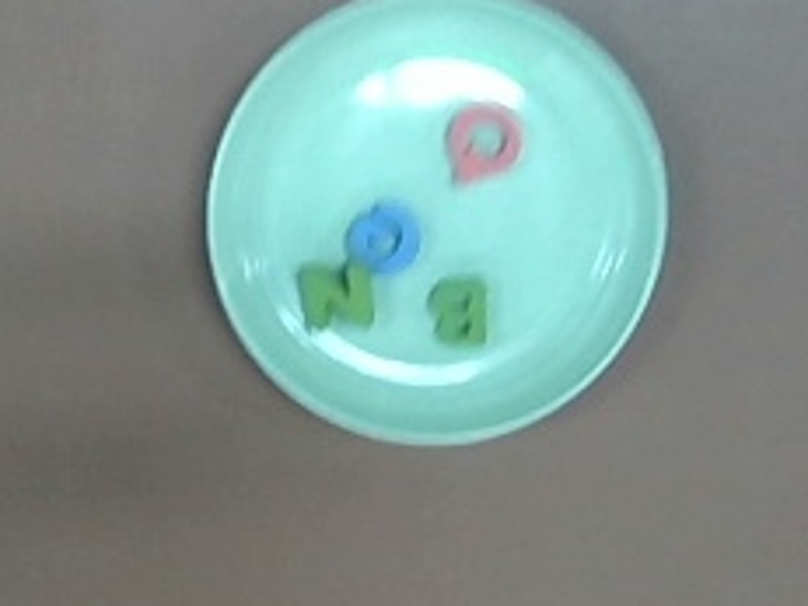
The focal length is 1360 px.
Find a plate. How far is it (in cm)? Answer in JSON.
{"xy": [438, 180], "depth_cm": 60.4}
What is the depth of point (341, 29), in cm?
58.0
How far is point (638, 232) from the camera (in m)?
0.592
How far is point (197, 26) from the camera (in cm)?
60.3
